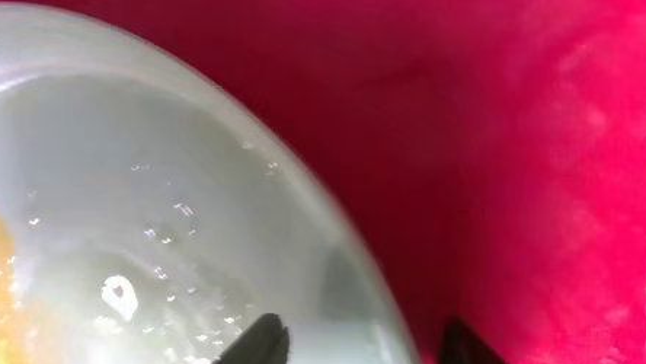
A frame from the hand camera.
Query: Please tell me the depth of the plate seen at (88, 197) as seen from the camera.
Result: about 0.118 meters
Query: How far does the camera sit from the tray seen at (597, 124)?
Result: about 0.077 meters
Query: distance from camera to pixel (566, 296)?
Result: about 0.085 meters
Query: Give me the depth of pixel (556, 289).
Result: about 0.085 meters
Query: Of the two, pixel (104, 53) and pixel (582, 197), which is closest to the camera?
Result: pixel (582, 197)
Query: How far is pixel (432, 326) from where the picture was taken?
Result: about 0.095 meters
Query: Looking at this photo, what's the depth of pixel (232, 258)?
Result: about 0.107 meters
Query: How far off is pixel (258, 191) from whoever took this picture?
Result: about 0.101 meters
